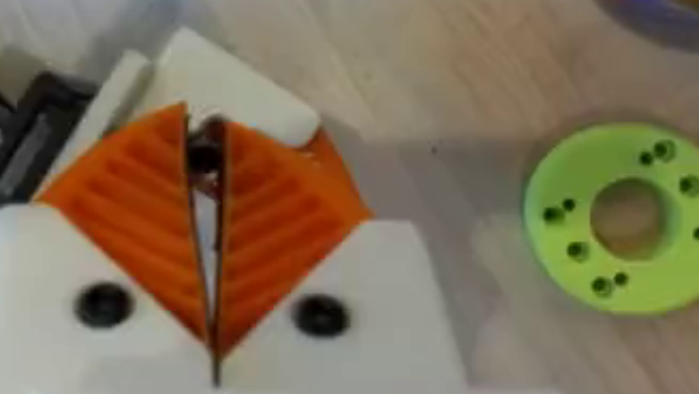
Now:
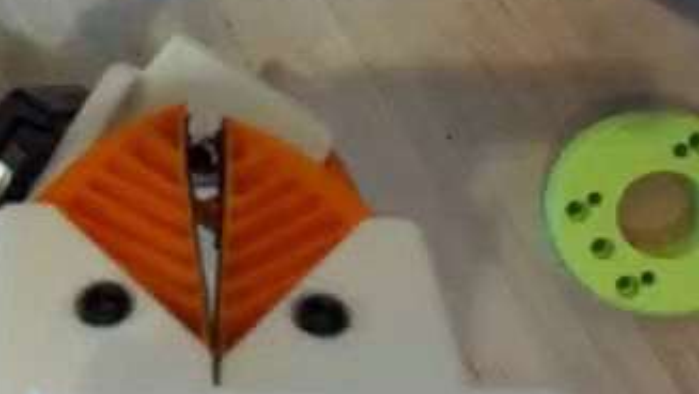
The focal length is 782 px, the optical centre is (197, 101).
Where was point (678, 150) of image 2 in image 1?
[644, 159]
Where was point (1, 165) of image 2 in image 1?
[30, 139]
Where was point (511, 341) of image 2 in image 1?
[497, 343]
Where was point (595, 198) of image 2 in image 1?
[569, 204]
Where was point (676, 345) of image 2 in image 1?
[651, 345]
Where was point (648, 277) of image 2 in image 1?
[621, 278]
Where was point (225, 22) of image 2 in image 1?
[227, 45]
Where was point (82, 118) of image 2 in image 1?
[104, 96]
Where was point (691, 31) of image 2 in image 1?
[653, 50]
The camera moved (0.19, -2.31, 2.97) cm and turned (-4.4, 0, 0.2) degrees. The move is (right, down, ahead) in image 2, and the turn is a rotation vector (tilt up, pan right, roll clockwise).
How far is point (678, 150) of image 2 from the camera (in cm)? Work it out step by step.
Match in image 1: (644, 159)
Lens distortion: small
With the camera's turn undone = (644, 159) rotated by (4.4, 0, -0.2) degrees = (643, 97)
Parallax in y = 97 - 150 = -53 px
Pixels from centre = 97 - 101 = -4 px
Depth = (focal length * move down - pixels from centre * move ahead) / parallax = (782 * (-2.31) - (-4) * 2.97) / (-53) = (-1806.42 - (-11.88)) / (-53) = -1794.54 / (-53) = 33.9 cm
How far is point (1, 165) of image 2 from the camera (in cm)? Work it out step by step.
Match in image 1: (30, 139)
Lens distortion: small
With the camera's turn undone = (30, 139) rotated by (4.4, 0, -0.2) degrees = (30, 79)
Parallax in y = 79 - 165 = -86 px
Pixels from centre = 79 - 101 = -22 px
Depth = (focal length * move down - pixels from centre * move ahead) / parallax = (782 * (-2.31) - (-22) * 2.97) / (-86) = (-1806.42 - (-65.34)) / (-86) = -1741.08 / (-86) = 20.2 cm
